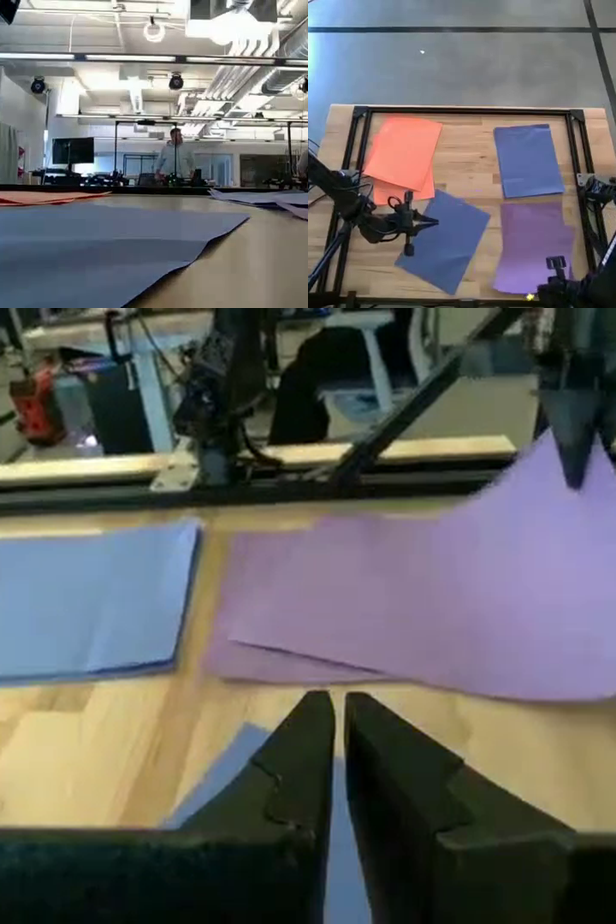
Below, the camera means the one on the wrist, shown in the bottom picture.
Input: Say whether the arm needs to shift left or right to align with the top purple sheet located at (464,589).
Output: Going by the photo, right.
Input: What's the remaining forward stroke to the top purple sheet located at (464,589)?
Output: About 36.4 centimetres.
